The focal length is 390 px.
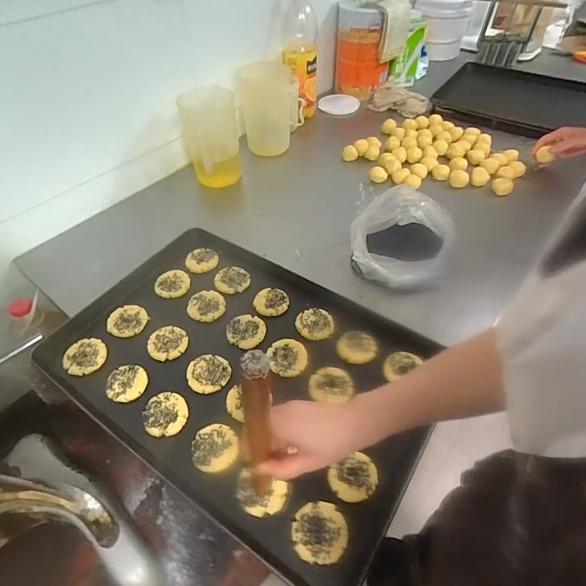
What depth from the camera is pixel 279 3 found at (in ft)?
3.354

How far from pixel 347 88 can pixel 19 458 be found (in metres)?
1.346

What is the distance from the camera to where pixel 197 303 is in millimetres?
715

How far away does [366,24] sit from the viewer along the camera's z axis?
114.7 cm

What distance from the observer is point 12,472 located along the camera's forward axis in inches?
29.92

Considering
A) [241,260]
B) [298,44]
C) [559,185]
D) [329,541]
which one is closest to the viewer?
[329,541]

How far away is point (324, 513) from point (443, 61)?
1515mm

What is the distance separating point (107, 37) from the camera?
811 mm

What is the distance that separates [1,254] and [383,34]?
1195mm

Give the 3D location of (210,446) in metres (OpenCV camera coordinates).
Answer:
(-0.115, 0.215, 0.544)

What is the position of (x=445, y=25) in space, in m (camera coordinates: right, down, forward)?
(0.520, -0.913, 1.328)

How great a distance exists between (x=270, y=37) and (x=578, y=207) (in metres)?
0.925

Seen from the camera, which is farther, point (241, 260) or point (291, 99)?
point (291, 99)

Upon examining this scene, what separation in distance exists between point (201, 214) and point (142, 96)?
0.313 metres

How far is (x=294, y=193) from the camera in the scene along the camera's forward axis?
3.726ft

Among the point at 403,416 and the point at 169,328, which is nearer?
the point at 403,416

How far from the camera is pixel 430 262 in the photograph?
2.291 feet

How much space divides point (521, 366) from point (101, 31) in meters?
0.956

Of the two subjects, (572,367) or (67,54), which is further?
(67,54)

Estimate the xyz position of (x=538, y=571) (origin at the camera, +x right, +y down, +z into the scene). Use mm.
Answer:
(134, 152, 211)

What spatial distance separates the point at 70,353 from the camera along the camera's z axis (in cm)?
65.0

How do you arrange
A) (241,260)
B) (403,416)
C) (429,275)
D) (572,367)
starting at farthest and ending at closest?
(241,260) → (429,275) → (403,416) → (572,367)

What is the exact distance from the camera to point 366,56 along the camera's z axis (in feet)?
3.988
